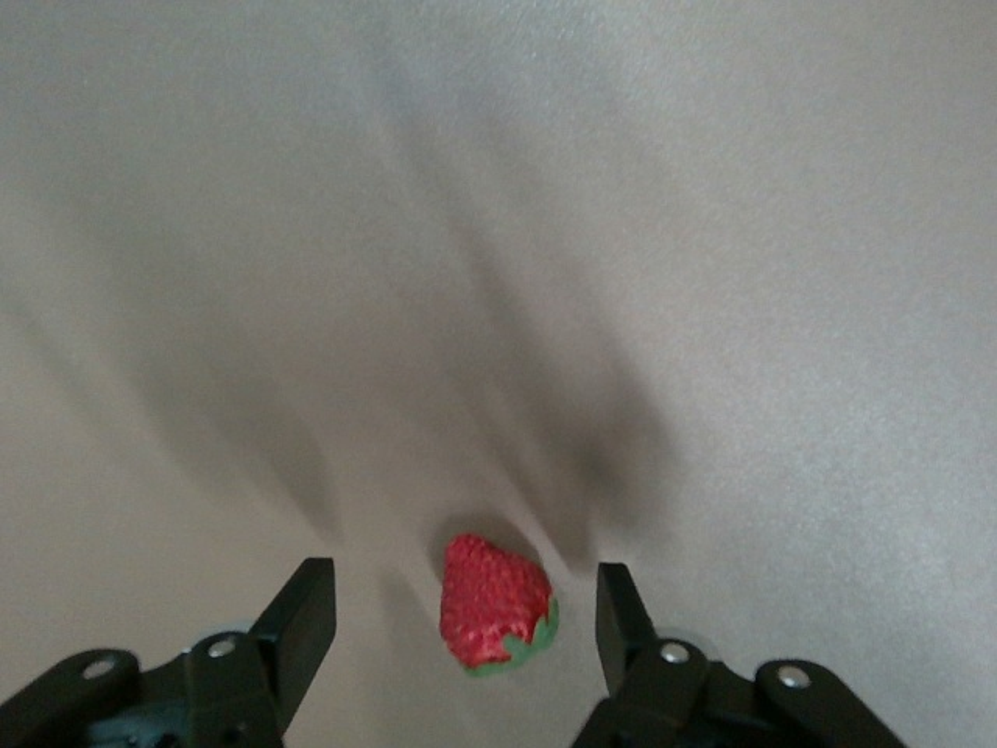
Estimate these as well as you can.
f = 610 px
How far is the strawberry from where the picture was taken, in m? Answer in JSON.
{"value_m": 0.154}
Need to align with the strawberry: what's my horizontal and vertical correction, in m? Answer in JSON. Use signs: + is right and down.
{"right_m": 0.008, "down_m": -0.007}
